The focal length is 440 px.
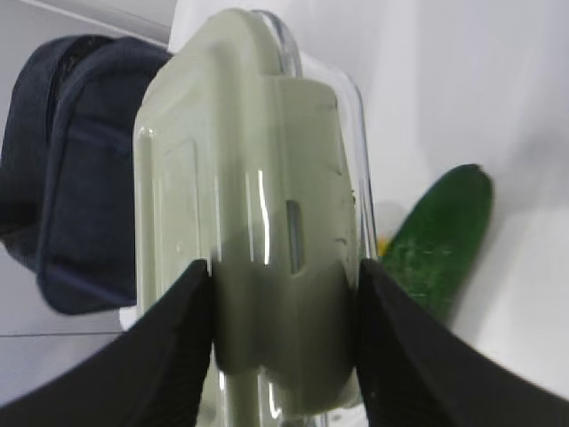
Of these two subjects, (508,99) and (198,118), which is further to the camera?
(508,99)

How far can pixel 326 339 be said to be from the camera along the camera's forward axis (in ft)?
0.33

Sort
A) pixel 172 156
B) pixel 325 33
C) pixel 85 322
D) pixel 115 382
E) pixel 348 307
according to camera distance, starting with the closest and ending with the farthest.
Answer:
pixel 115 382 < pixel 348 307 < pixel 172 156 < pixel 325 33 < pixel 85 322

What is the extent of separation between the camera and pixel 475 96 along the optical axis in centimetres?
24.7

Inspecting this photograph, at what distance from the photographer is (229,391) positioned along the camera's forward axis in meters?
0.10

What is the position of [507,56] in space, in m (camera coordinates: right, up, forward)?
(0.117, 0.075, 0.234)

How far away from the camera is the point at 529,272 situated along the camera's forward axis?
0.21 meters

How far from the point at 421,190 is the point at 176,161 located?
17.1 cm

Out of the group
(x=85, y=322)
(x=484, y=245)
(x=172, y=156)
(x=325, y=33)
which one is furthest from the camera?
(x=85, y=322)

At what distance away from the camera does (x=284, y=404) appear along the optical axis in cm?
9.6

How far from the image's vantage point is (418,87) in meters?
0.28

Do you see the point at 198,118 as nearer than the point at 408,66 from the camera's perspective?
Yes

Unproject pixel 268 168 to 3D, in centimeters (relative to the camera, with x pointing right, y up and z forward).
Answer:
(-0.4, 0.7, 10.2)

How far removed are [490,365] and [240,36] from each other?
9.4 cm

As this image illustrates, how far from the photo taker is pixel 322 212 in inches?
4.11

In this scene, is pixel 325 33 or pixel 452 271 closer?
pixel 452 271

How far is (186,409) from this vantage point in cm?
8.6

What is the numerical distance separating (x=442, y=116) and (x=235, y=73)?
185 mm

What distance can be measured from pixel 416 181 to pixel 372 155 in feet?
0.15

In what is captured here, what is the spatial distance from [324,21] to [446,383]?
1.193 feet

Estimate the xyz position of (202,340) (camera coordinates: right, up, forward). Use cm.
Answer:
(-1.9, -3.2, 9.9)

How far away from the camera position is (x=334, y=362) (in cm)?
10.0
